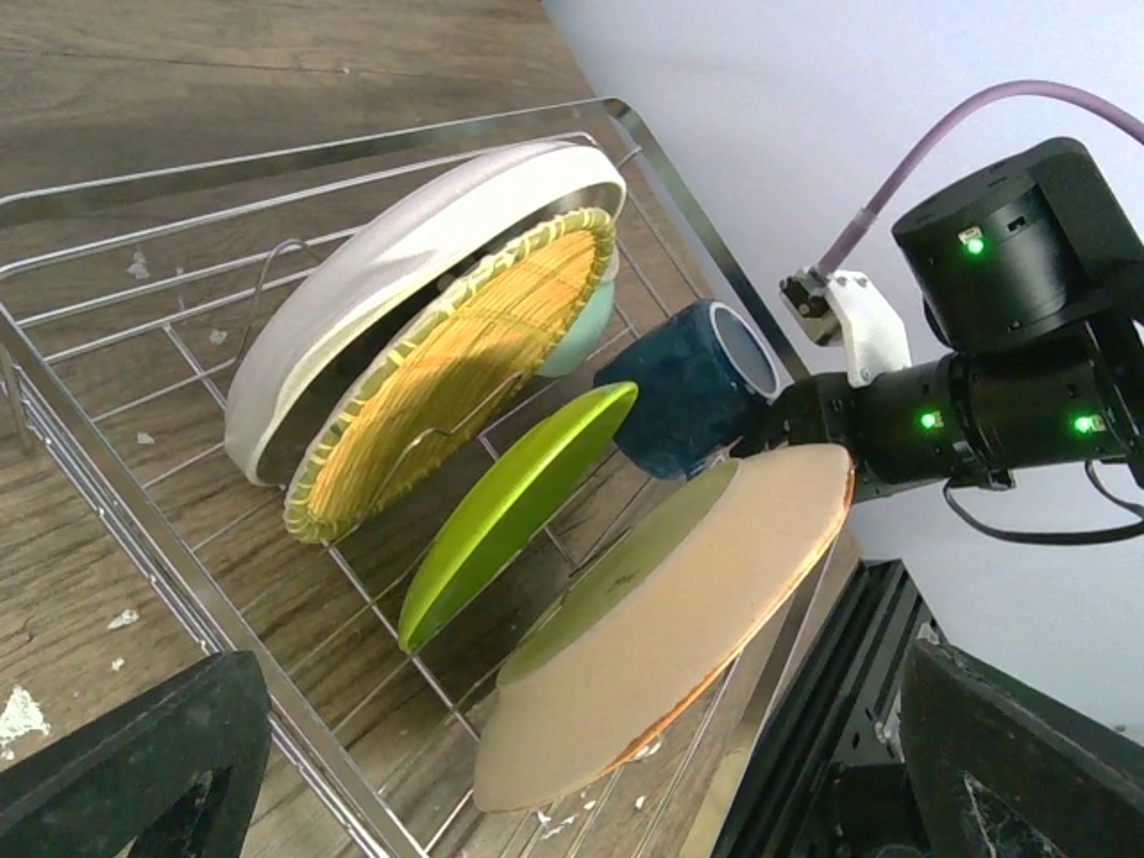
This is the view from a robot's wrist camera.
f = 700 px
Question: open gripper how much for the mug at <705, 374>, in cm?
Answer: 10.8 centimetres

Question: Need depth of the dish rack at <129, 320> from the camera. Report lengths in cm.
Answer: 30.8 centimetres

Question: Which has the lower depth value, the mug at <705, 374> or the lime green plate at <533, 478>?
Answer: the lime green plate

